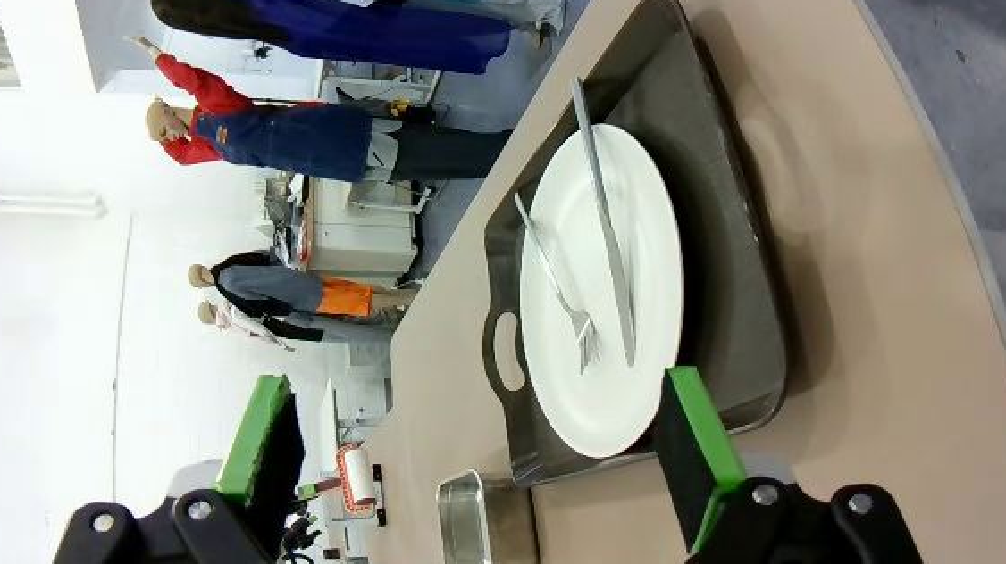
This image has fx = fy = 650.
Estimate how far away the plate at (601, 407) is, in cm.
48.9
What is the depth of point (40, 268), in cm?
438.4
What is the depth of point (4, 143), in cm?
422.1
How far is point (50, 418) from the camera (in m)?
3.944
